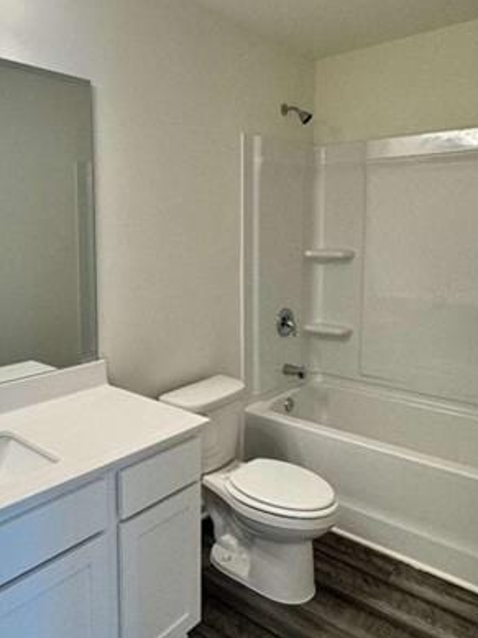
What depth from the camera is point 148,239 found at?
6.88 ft

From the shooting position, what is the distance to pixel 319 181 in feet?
10.0

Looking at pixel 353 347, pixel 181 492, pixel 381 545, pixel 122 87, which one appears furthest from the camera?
pixel 353 347

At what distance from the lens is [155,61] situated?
6.64 feet

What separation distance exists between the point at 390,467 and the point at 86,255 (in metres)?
1.58

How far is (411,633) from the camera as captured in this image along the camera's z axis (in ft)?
6.49

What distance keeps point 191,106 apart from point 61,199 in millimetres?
807

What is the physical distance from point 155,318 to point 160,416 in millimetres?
630

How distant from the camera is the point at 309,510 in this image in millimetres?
1951

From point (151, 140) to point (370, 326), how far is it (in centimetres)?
165

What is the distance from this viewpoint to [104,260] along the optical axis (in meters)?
1.93

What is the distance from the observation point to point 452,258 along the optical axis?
108 inches

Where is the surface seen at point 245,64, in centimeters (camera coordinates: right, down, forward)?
(2, -126, 249)

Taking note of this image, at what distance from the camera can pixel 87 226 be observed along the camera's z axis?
6.07ft

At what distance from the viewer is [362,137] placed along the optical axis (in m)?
2.94

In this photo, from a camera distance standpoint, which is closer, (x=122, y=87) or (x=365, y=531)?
(x=122, y=87)

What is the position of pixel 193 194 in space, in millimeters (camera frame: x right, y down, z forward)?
(-218, -568, 2288)

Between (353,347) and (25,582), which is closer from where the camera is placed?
(25,582)

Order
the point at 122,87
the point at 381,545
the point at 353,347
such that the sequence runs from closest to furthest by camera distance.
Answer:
the point at 122,87, the point at 381,545, the point at 353,347

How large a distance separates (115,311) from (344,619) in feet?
4.63

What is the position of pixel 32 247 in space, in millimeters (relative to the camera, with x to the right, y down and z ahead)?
(-725, -253, 1712)

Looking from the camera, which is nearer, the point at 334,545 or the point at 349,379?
the point at 334,545

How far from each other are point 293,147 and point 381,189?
21.2 inches
